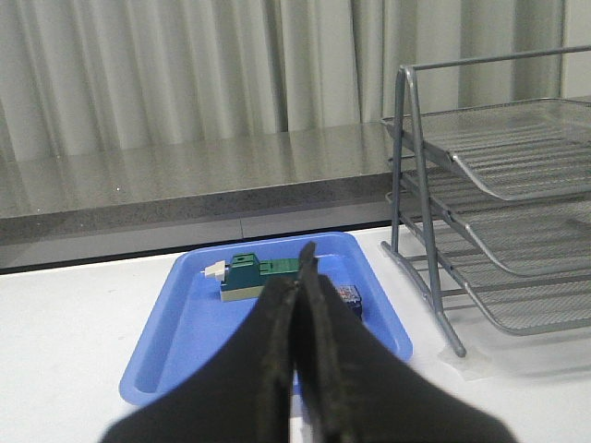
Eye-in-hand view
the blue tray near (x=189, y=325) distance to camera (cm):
51
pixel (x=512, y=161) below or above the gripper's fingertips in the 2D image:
above
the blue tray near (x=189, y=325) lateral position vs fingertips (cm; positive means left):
11
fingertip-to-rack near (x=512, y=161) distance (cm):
45
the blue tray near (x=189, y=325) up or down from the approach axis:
down
